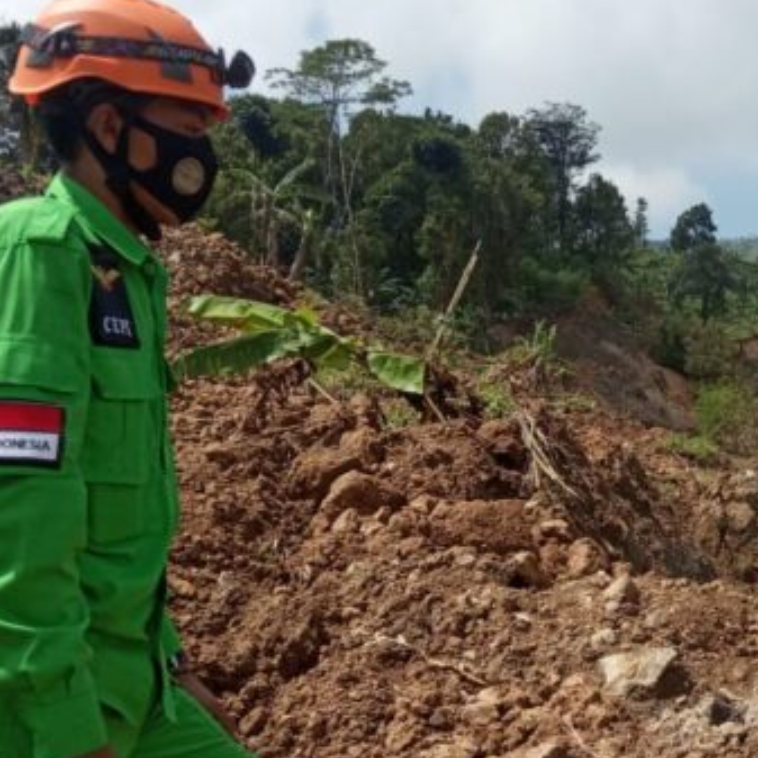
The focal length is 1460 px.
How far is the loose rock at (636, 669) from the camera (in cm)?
381.4
